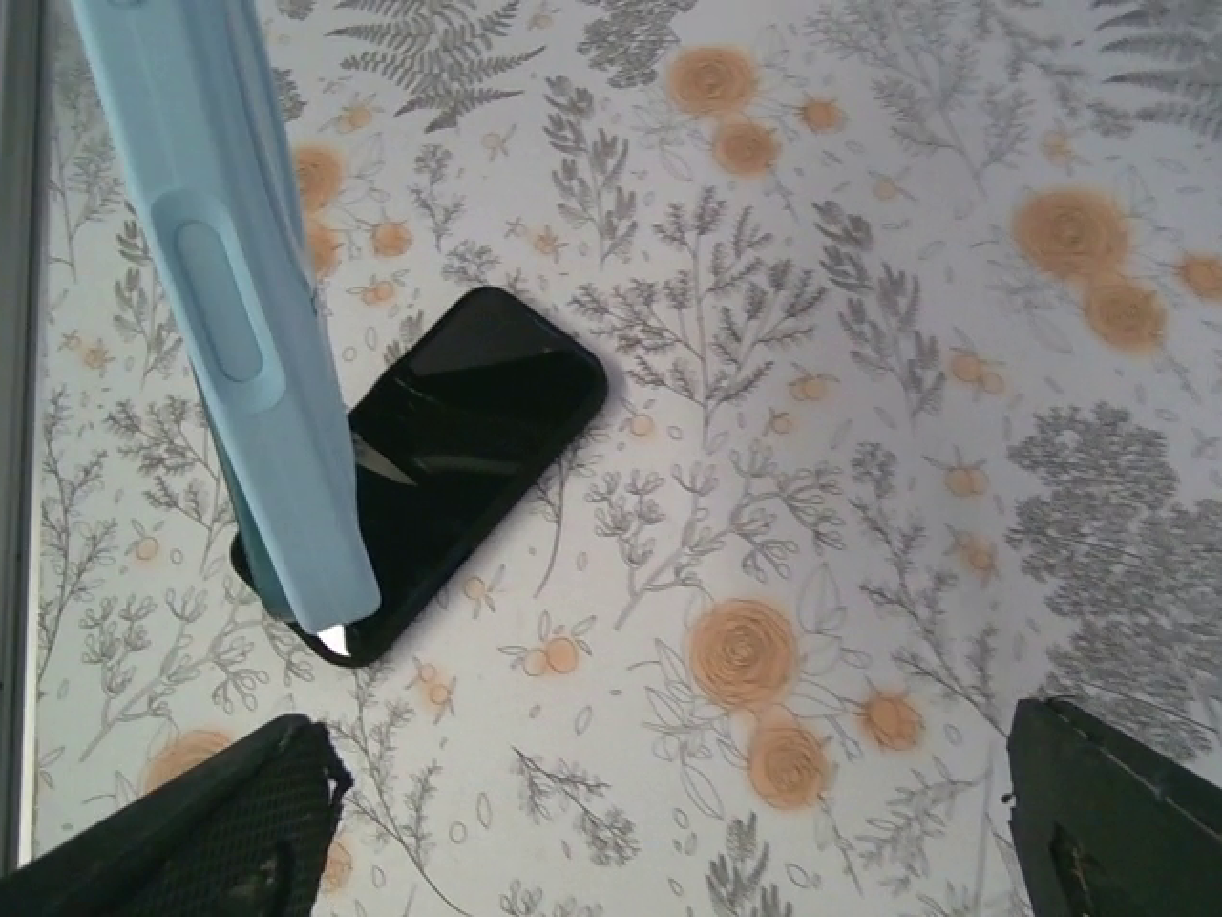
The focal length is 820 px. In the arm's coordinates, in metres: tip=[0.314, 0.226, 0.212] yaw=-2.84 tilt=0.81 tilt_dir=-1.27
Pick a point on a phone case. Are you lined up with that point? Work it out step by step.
Phone case: at (172, 48)
Spot straight below the gripper: (690, 770)
Offset right in the image: about -0.053 m
Offset up in the image: about 0.070 m
Image right, in the arm's axes = (cos(yaw), sin(yaw)) = (cos(-2.84), sin(-2.84)) = (-0.955, -0.297)
Image up, in the arm's axes = (-sin(yaw), cos(yaw)) = (0.297, -0.955)
Move = offset right * image right + offset up * image up = -0.053 * (-0.955, -0.297) + 0.070 * (0.297, -0.955) = (0.071, -0.051) m
New position = tip + move = (0.314, 0.226) + (0.071, -0.051) = (0.385, 0.175) m
Length of the move = sqrt(0.071^2 + (-0.051)^2) = 0.087 m
Lined up (within 0.02 m)? 0.087 >= 0.02, so no
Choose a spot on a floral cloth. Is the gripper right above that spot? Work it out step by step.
Floral cloth: at (999, 262)
Spot straight below the gripper: (690, 770)
Offset right in the image: about 0.130 m
Offset up in the image: about 0.196 m
Image right, in the arm's axes = (cos(yaw), sin(yaw)) = (cos(-2.84), sin(-2.84)) = (-0.955, -0.297)
Image up, in the arm's axes = (-sin(yaw), cos(yaw)) = (0.297, -0.955)
Move = offset right * image right + offset up * image up = 0.130 * (-0.955, -0.297) + 0.196 * (0.297, -0.955) = (-0.066, -0.226) m
New position = tip + move = (0.314, 0.226) + (-0.066, -0.226) = (0.248, 0.000) m
Length of the move = sqrt((-0.066)^2 + (-0.226)^2) = 0.235 m
Lined up (within 0.02 m)? 0.235 >= 0.02, so no
